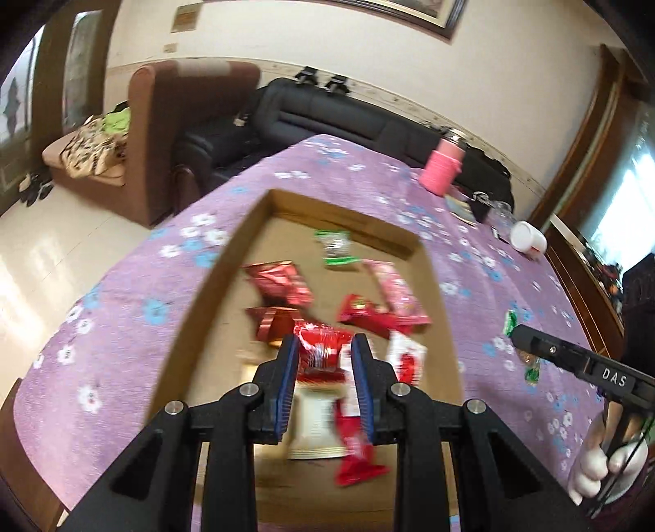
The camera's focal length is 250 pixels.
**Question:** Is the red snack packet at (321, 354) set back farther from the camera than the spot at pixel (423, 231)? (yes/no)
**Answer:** no

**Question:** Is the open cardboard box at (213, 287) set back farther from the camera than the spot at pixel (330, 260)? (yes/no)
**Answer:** no

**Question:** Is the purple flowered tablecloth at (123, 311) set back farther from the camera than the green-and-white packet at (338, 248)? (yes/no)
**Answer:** no

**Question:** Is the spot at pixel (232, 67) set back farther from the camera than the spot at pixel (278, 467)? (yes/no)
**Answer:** yes

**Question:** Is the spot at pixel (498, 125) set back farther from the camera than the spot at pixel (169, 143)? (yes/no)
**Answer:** yes

